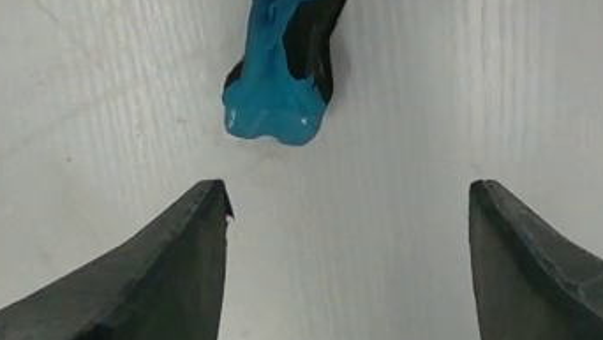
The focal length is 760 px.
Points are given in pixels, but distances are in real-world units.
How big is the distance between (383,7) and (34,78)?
0.425ft

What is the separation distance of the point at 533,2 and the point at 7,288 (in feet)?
0.782

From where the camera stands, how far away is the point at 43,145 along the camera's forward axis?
11.63 inches

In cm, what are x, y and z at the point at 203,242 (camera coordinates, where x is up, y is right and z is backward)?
(-1.2, -1.6, -12.7)

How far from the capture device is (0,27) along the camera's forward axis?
275mm

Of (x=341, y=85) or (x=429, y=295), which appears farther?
(x=429, y=295)

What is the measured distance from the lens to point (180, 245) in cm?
11.0

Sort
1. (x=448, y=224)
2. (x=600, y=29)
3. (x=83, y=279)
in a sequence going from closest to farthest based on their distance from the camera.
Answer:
1. (x=83, y=279)
2. (x=600, y=29)
3. (x=448, y=224)

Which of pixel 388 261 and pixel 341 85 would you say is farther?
pixel 388 261

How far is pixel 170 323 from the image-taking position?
0.106 metres

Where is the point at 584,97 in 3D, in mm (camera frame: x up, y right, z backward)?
(26, 101, -265)

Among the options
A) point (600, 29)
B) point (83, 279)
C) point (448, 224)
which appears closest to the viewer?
point (83, 279)

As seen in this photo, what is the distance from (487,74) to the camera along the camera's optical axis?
26.5 cm

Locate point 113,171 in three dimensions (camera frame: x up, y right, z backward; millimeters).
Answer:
(0, -71, -298)

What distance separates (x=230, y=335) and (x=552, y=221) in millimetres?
141

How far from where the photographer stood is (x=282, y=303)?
1.047ft

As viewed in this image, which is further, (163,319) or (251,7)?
(251,7)

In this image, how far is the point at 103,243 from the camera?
0.314m

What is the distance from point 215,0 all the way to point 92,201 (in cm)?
9.7

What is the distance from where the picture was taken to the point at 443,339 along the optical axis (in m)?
0.320

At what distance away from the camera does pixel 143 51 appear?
274 millimetres

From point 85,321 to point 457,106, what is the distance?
0.208 meters

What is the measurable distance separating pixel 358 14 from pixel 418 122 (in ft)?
0.151
